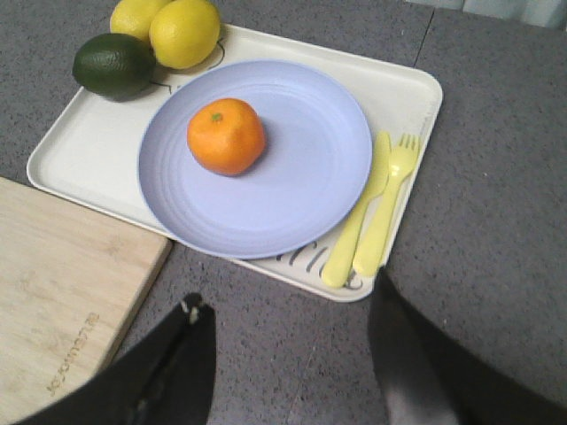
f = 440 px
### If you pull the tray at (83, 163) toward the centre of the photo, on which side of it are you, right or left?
right

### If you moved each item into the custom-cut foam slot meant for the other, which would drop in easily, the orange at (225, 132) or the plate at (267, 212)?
the orange

